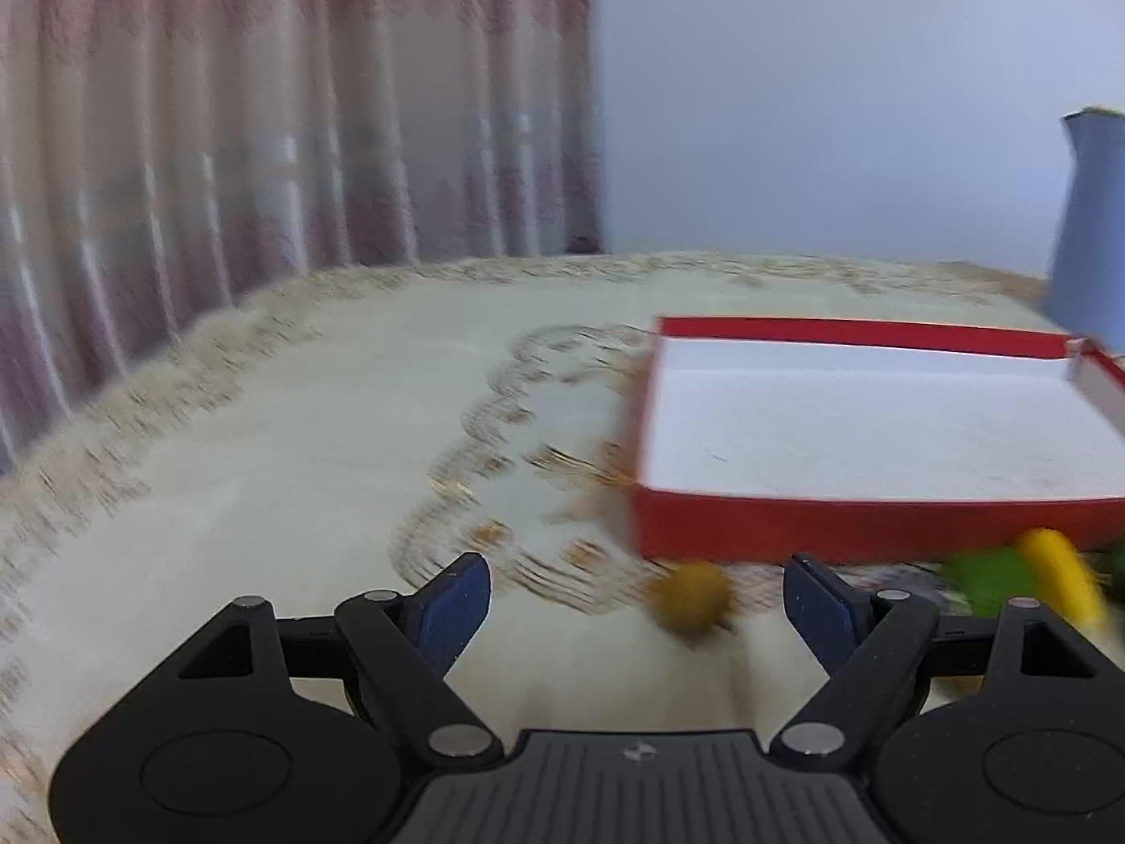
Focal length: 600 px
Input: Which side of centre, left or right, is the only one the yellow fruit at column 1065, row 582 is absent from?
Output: left
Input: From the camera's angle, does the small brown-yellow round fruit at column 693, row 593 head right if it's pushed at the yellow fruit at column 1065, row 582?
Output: yes
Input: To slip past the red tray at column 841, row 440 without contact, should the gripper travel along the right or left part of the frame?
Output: left
